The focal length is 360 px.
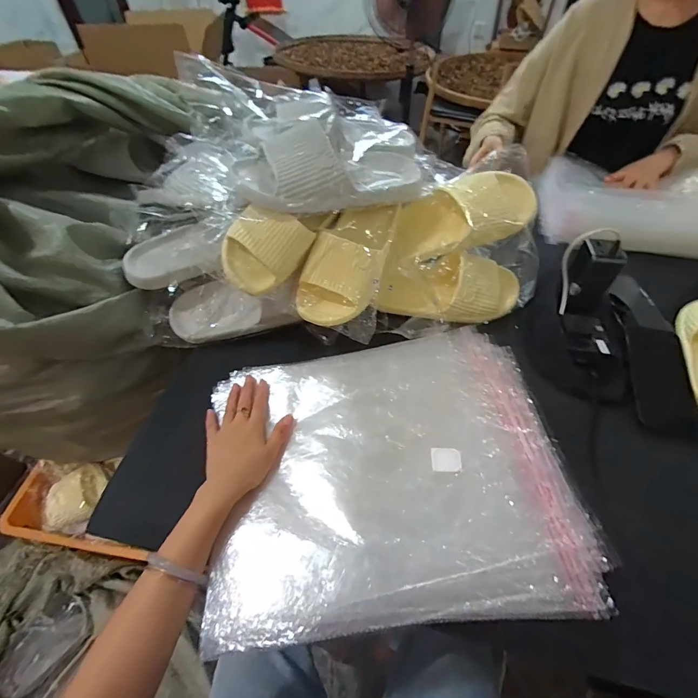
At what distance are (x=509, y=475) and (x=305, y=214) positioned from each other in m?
0.405

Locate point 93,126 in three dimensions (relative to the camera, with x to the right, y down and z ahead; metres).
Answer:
(-0.542, -0.472, 0.770)

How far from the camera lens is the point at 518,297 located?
63.3cm

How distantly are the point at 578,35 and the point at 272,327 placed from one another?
41.74 inches

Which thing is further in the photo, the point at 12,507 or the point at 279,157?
the point at 12,507

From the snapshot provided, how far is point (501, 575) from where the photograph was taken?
354 millimetres

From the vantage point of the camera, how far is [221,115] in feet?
1.808

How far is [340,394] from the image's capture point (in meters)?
0.496

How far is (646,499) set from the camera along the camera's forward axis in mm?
470

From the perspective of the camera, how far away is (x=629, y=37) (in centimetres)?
84.8

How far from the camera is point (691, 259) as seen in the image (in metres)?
0.689

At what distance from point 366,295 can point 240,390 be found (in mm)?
225

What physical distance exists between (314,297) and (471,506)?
1.096ft

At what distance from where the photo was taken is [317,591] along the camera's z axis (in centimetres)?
35.5

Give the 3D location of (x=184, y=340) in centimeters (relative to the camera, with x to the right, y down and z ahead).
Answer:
(-26.1, -1.3, 57.7)

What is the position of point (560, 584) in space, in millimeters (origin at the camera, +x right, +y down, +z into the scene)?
(206, 229, 354)

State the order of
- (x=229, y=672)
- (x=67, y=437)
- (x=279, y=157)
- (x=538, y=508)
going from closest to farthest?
(x=538, y=508) → (x=279, y=157) → (x=229, y=672) → (x=67, y=437)

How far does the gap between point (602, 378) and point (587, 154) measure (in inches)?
31.73

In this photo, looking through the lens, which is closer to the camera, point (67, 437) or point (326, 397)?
point (326, 397)

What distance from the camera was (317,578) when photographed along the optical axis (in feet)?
1.187

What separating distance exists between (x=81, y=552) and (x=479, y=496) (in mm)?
890

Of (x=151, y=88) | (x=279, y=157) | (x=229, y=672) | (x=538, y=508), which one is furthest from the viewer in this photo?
(x=151, y=88)

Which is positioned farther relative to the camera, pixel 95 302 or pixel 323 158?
pixel 95 302
